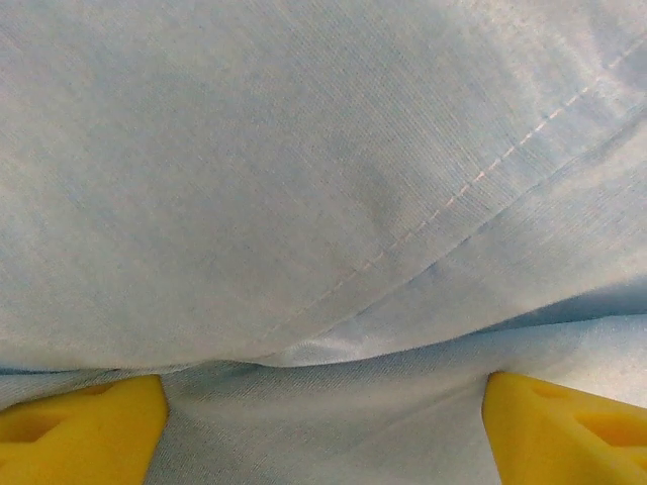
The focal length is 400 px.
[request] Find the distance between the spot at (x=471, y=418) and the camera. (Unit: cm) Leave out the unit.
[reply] 9.4
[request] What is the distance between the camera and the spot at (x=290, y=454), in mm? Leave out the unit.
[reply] 92
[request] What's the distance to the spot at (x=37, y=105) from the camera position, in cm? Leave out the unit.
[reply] 7.3
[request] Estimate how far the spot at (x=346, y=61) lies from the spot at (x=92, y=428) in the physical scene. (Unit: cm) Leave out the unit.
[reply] 8.3
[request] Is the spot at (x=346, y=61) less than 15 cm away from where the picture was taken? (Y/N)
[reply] Y
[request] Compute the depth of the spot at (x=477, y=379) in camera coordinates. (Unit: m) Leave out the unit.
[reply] 0.091
